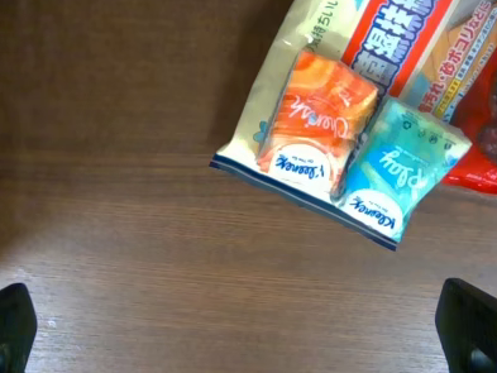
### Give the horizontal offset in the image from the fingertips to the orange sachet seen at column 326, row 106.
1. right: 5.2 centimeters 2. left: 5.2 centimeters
1.

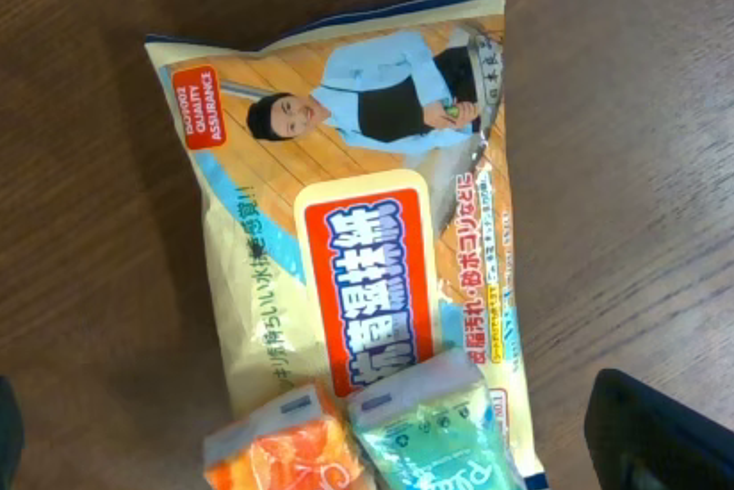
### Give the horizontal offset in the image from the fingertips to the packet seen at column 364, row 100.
right: 2.0 centimeters

